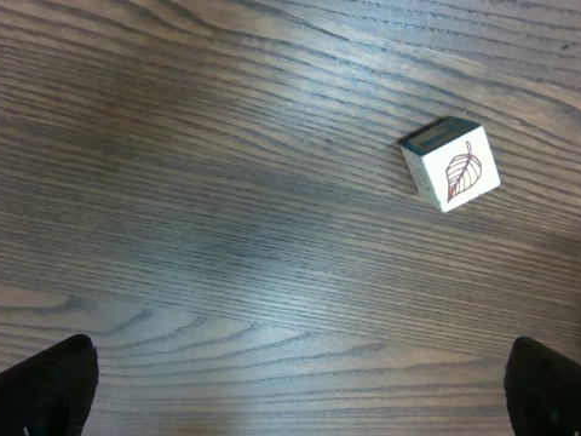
> Which is at a greater distance from the camera, point (355, 244) or point (47, 354)?
1. point (47, 354)
2. point (355, 244)
2
> How far does the camera sit from point (556, 21)?
1. 87.9 cm
2. 18.3 cm
3. 40.2 cm
4. 192.5 cm
2
> In this picture, how far from the camera is point (141, 156)?
1. 19.2 cm
2. 32.4 cm
3. 54.6 cm
1
> How much distance separates the camera from point (334, 368)?
1. 12.4 cm
2. 24.8 cm
3. 17.6 cm
4. 8.8 cm
2
> need distance point (556, 21) to point (320, 409)
1. 106.3 cm
2. 12.6 cm
3. 52.3 cm
4. 25.7 cm
4
> From the camera, how far is point (453, 314)?
1. 105.8 cm
2. 50.4 cm
3. 24.0 cm
3
> what is distance of point (320, 409) to the camera
1. 108.4 cm
2. 53.1 cm
3. 26.0 cm
4. 221.3 cm
3
